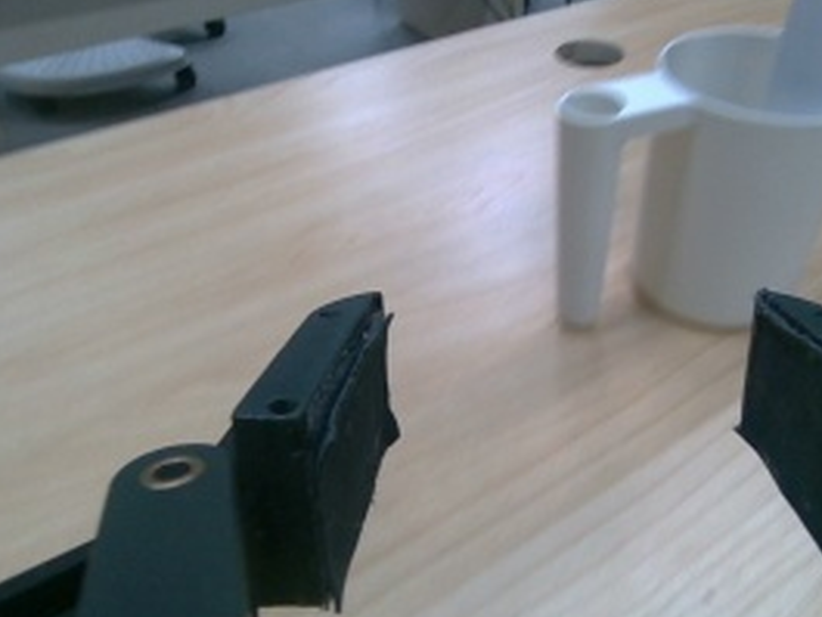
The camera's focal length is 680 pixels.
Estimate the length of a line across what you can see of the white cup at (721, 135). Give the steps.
Physical size ≈ 11.6 cm
Endpoints: (721, 29), (721, 327)
Size in pixels = 327 - 29 = 298 px
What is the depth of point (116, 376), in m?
0.26
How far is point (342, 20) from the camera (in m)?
2.07
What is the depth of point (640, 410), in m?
0.25
